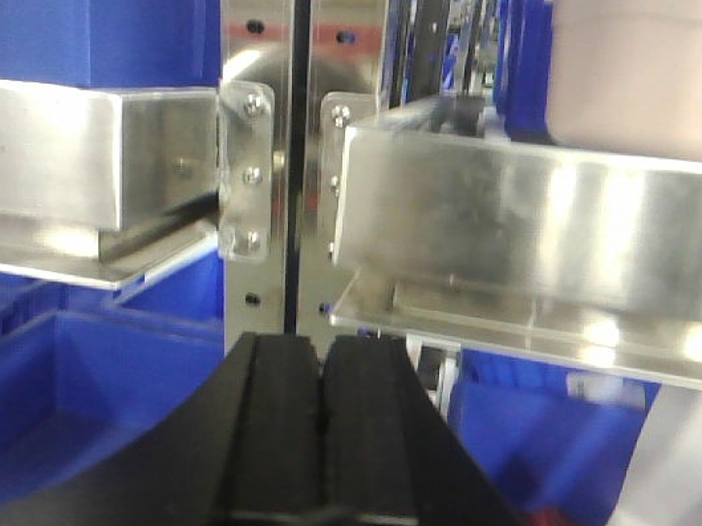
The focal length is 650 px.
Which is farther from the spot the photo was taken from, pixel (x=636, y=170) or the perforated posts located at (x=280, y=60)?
the perforated posts located at (x=280, y=60)
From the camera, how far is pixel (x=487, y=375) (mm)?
~1028 mm
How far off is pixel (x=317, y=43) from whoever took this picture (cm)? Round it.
~41 cm
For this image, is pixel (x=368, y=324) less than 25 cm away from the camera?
nope
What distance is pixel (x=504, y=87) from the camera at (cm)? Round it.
~75 cm
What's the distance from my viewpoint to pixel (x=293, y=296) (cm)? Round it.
~50 cm
